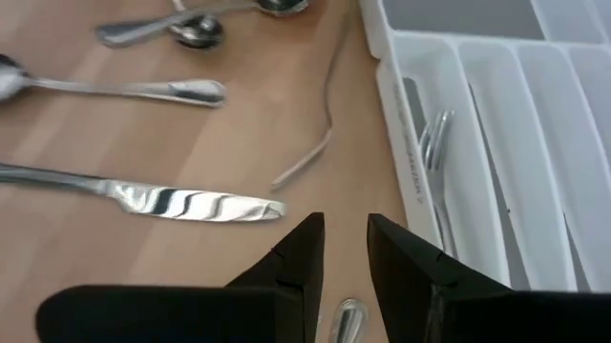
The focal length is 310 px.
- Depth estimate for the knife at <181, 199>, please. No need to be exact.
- Approx. 0.20 m.
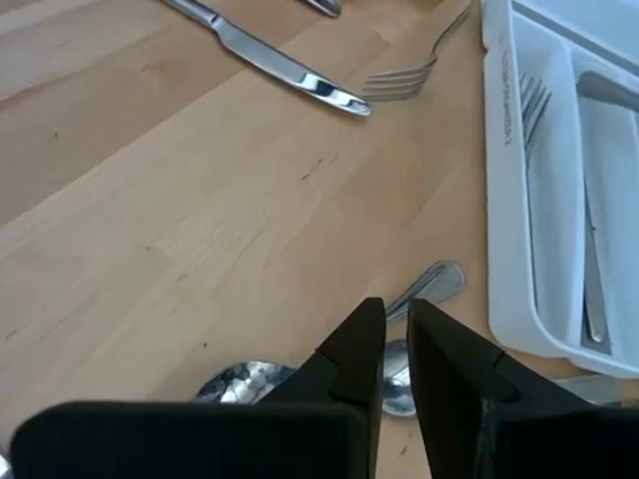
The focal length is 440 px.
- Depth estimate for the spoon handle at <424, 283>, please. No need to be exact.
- Approx. 0.25 m.
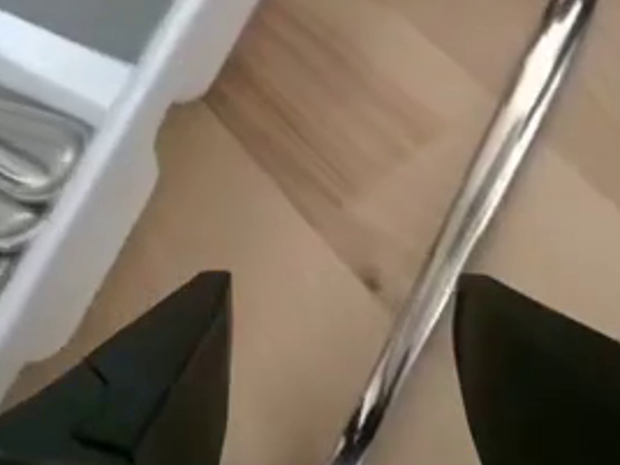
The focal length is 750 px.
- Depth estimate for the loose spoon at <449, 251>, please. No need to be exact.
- Approx. 0.15 m.
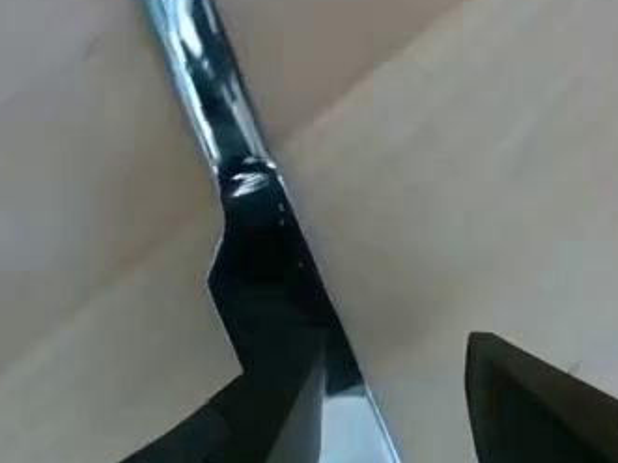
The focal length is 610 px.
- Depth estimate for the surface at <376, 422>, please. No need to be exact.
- Approx. 0.11 m.
